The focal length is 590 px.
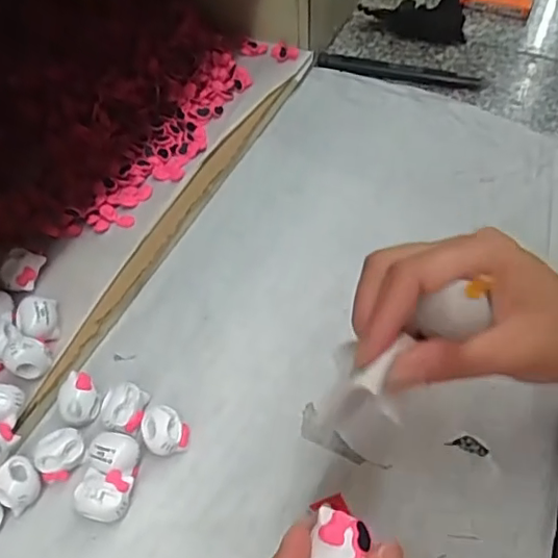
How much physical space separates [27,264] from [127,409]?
114 mm

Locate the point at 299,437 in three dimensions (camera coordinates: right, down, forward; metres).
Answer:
(0.011, 0.084, 0.312)

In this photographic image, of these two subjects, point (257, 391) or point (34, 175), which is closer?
point (257, 391)

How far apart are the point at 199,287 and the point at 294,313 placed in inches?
2.56

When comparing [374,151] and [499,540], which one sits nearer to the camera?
[499,540]

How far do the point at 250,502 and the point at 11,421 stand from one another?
0.416ft

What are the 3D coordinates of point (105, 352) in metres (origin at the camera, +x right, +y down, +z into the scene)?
(-0.103, 0.044, 0.349)

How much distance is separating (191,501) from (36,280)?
0.163 meters

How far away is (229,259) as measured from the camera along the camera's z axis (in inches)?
15.31

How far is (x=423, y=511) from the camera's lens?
0.288m

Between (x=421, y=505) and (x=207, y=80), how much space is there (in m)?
0.344

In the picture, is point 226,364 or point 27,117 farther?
point 27,117

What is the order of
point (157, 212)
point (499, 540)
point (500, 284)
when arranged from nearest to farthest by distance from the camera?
point (500, 284) < point (499, 540) < point (157, 212)

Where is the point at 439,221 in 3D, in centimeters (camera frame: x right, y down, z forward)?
(10.8, -3.9, 39.5)

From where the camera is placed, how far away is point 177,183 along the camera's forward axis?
40.7cm

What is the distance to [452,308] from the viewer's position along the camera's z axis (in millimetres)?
227

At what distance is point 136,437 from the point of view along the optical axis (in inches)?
12.09

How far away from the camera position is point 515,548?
27.8cm

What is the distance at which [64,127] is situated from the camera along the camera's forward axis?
0.422 metres

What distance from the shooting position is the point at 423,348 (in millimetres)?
227

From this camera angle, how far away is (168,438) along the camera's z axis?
0.970 ft

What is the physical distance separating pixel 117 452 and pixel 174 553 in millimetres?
55

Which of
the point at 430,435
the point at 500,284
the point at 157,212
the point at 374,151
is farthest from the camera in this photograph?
the point at 374,151
